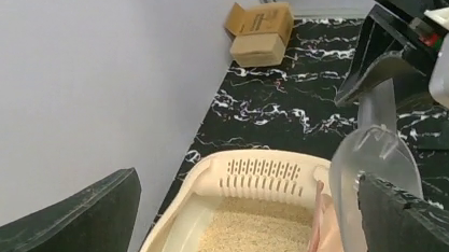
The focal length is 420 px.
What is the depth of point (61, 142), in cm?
60.2
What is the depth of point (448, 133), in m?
0.661
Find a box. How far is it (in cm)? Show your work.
Pixel: (261, 29)
Opposite edges: (229, 34), (290, 34)
Apparent span = 290 - 229 = 61 px
Real span ≈ 13.1 cm
Distance from the camera = focal length * real span / apparent span = 420 * 13.1 / 61 = 90.2 cm
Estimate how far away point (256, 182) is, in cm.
63.5
